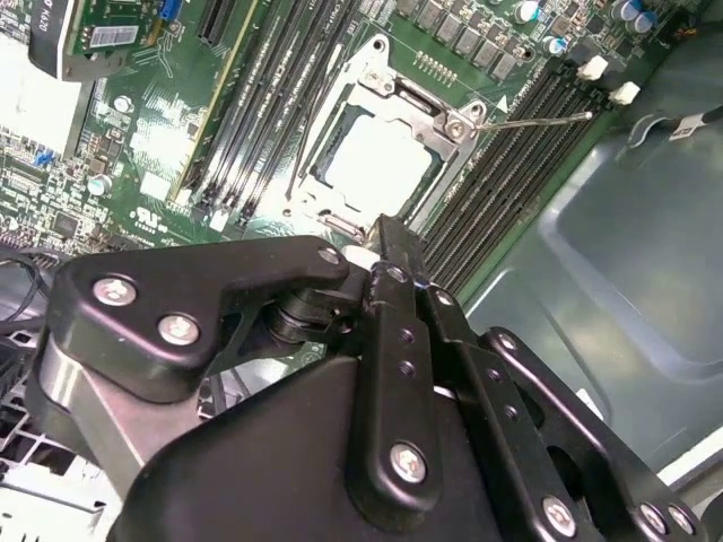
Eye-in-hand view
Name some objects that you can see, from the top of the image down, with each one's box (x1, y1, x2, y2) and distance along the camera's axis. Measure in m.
green expansion card: [0, 0, 698, 292]; 0.220 m
black cable: [17, 247, 71, 299]; 0.260 m
black cable: [209, 374, 227, 414]; 0.241 m

